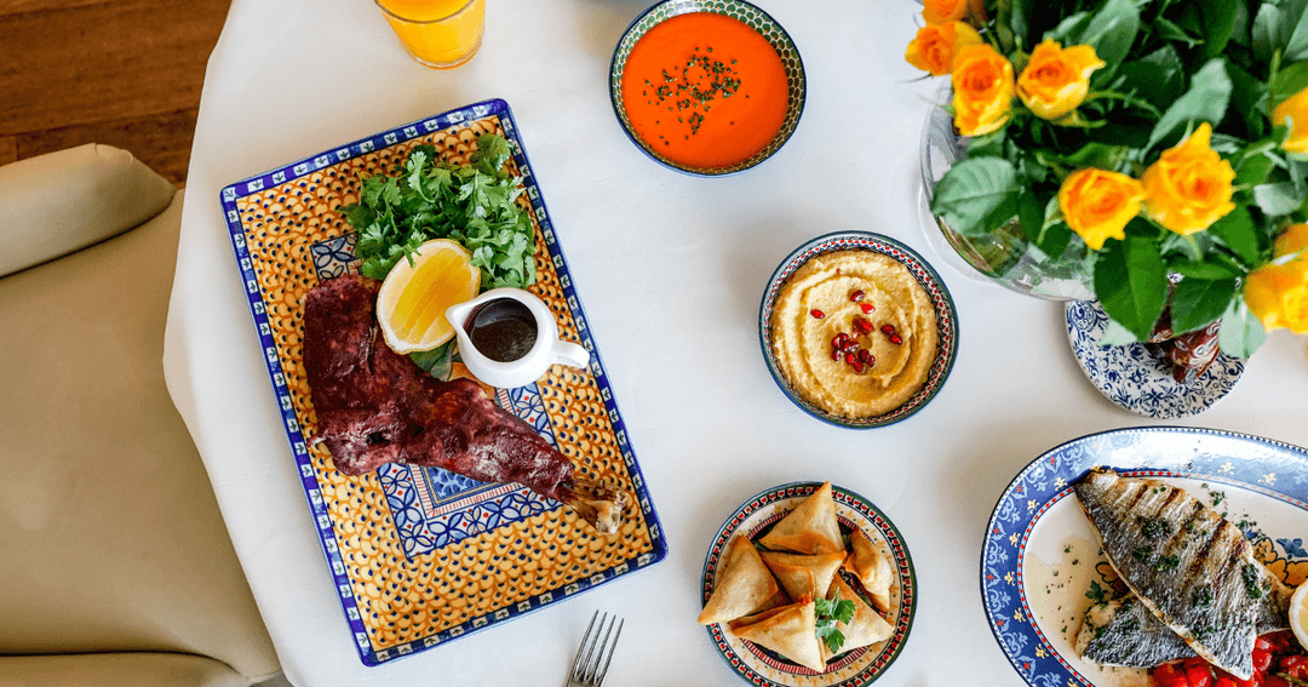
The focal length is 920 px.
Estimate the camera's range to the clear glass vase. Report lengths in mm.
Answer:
About 509 mm from the camera.
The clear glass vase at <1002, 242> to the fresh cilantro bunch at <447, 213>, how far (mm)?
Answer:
Close to 349 mm.
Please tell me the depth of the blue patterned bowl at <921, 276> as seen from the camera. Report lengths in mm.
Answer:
That's 638 mm.
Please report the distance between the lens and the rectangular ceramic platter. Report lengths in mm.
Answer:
Its depth is about 629 mm.
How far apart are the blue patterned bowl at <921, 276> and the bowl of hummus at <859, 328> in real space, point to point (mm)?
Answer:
Close to 57 mm.
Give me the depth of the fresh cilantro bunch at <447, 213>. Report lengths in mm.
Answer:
615 mm.
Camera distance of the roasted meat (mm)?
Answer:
The camera is 617 mm from the roasted meat.
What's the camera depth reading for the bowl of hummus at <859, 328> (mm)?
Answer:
I'd estimate 635 mm.
